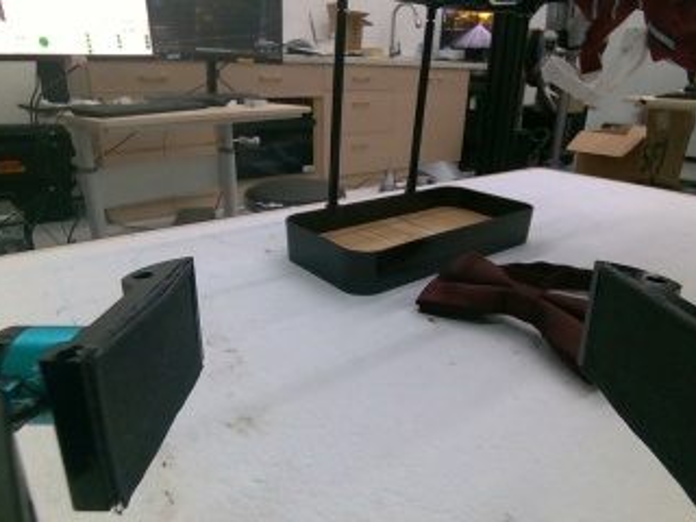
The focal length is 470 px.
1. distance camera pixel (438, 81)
It's about 3374 mm away.
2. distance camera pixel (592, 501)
It's about 161 mm away.
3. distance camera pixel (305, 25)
It's about 2875 mm away.
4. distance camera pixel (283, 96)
It's about 2741 mm away.
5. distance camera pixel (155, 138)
It's about 2332 mm away.
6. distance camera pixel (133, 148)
It's about 2303 mm away.
